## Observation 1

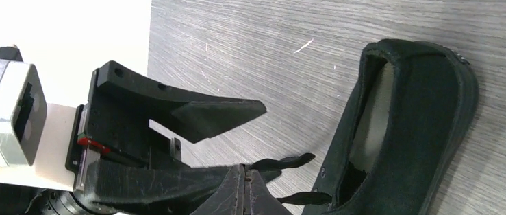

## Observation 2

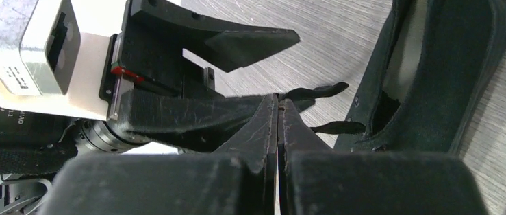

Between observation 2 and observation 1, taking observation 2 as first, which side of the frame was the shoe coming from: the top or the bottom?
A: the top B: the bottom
A
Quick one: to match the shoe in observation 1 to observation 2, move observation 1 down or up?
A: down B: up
B
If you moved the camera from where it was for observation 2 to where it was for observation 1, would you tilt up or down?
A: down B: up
B
